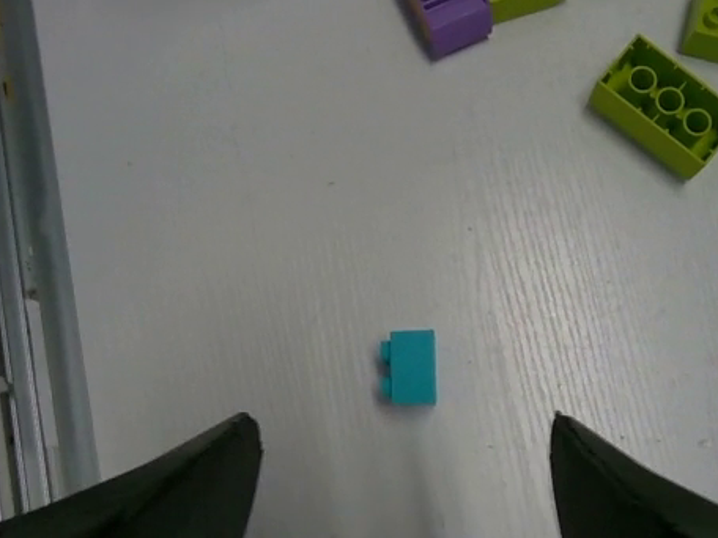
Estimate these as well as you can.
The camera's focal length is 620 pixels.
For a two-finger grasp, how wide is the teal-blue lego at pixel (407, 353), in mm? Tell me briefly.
Somewhere near 20mm.
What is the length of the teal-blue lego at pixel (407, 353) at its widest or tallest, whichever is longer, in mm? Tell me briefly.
Maybe 32mm.
